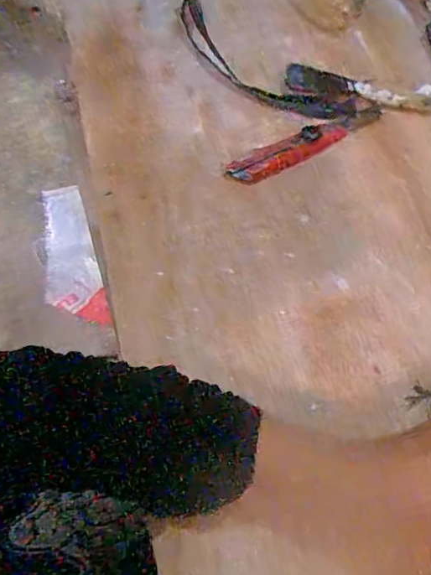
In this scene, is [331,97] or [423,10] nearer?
[331,97]

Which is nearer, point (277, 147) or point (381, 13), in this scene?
point (277, 147)

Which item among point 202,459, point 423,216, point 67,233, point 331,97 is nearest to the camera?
point 202,459

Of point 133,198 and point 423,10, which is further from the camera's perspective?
point 423,10

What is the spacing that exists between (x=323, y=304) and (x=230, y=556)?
21.5cm

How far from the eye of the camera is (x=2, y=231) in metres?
1.513

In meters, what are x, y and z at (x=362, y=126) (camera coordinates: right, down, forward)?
(0.155, -0.170, 0.572)

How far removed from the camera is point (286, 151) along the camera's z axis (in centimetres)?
54.5

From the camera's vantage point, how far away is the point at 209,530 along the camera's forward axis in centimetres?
35.7

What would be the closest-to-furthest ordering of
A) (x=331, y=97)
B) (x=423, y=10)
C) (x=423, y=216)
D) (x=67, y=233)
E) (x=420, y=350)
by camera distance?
(x=420, y=350), (x=423, y=216), (x=331, y=97), (x=423, y=10), (x=67, y=233)

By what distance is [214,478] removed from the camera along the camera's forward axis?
1.195 feet

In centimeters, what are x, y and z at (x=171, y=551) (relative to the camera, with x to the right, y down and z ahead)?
(-3.0, 18.0, 35.1)

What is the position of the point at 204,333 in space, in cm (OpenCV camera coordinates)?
(-0.9, 3.8, 43.4)

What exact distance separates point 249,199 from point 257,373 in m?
0.181

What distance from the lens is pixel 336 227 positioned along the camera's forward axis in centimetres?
49.8

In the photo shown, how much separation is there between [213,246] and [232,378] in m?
0.133

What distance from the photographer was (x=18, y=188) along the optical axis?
1.518 m

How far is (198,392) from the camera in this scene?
367 millimetres

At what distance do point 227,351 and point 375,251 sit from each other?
0.171 metres

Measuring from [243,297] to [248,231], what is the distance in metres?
0.072

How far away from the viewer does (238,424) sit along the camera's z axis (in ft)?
1.197

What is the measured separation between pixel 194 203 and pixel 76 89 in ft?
0.874

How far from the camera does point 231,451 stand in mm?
366
